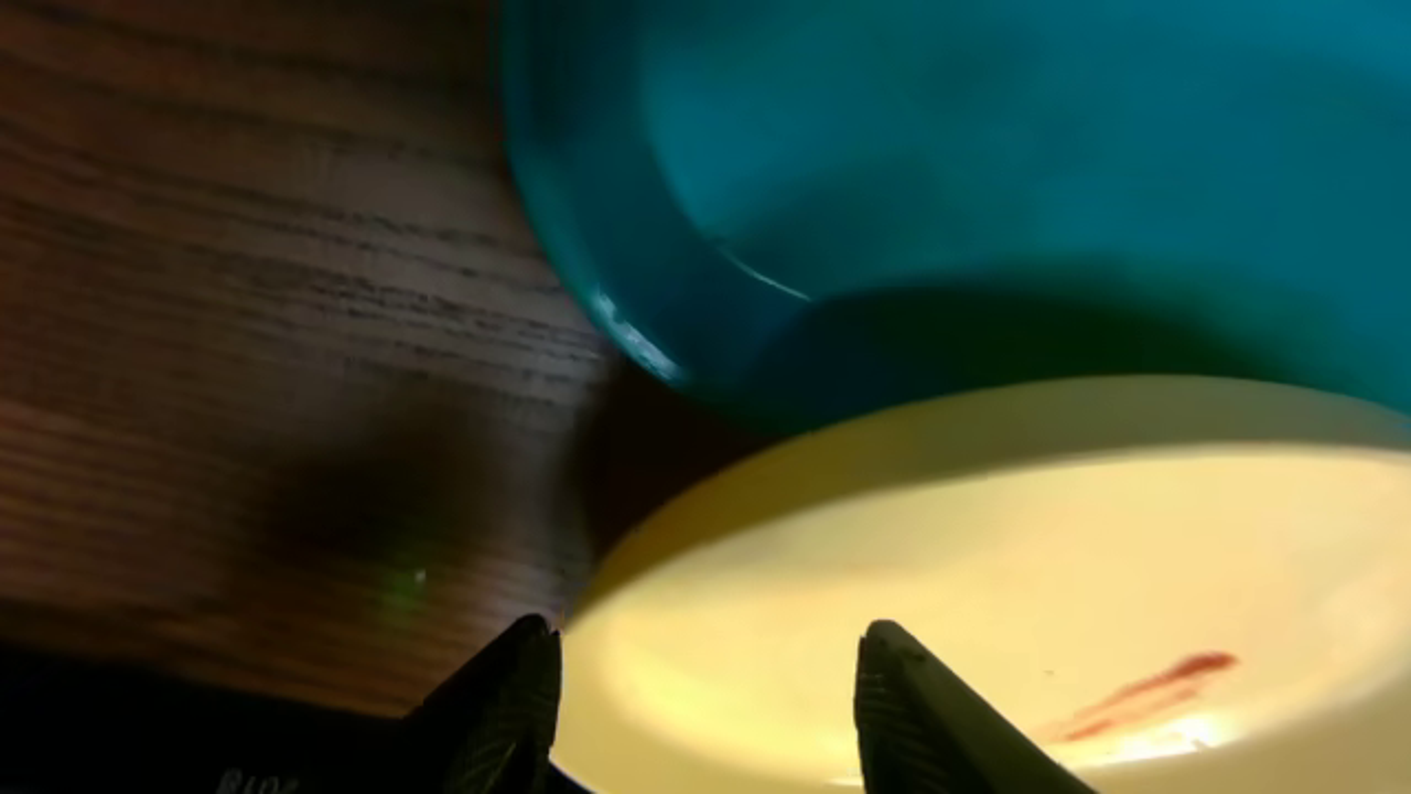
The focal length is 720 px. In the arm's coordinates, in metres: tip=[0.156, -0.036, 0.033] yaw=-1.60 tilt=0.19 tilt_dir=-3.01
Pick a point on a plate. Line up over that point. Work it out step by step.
Plate: pixel (889, 201)
Going straight down, the gripper lands at: (697, 439)
Offset right in the picture ≈ 0.028 m
Offset up in the picture ≈ 0.046 m
Picture right, in the arm's axes = (cos(yaw), sin(yaw)) = (cos(-1.60), sin(-1.60)) = (-0.029, -1.000)
Picture up, in the arm's axes = (-sin(yaw), cos(yaw)) = (1.000, -0.029)
Move = offset right × picture right + offset up × picture up = 0.028 × (-0.029, -1.000) + 0.046 × (1.000, -0.029) = (0.045, -0.029) m
Target = tip + move = (0.156, -0.036) + (0.045, -0.029) = (0.201, -0.065) m
Length of the move = √(0.045² + (-0.029)²) = 0.054 m
Lined up before the move (within 0.02 m)? 0.054 ≥ 0.02, so no
